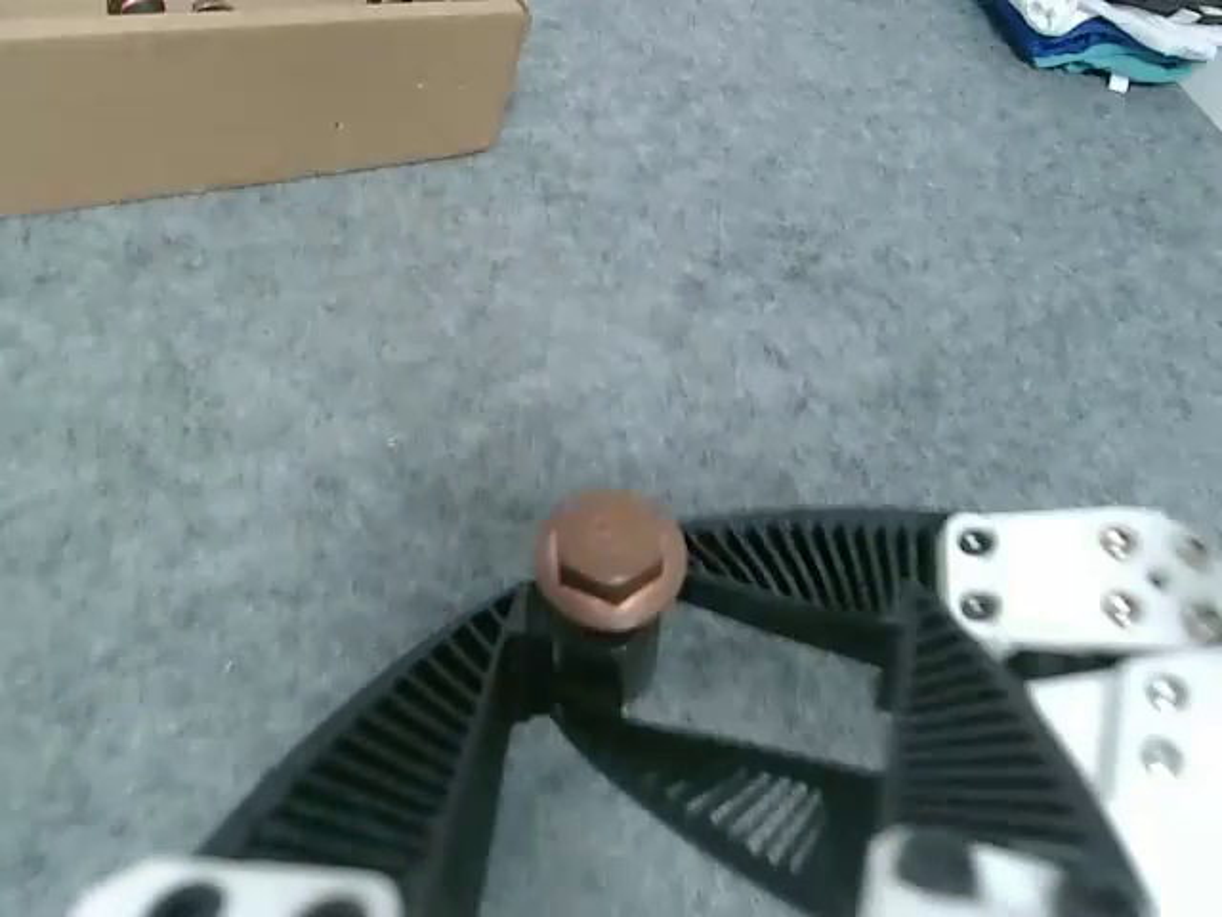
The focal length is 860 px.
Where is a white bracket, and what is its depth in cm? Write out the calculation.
Position in the image: (1070, 575)
Endpoints: (1076, 509), (1082, 655)
Size in the image = √((1082 − 1076)² + (655 − 509)²) = 146 px
Actual size ≈ 2.1 cm
Depth = focal length × actual size / size in the image = 860 × 2.1 / 146 = 12.4 cm
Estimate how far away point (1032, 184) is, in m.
0.484
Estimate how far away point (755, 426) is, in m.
0.337
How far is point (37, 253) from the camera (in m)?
0.281
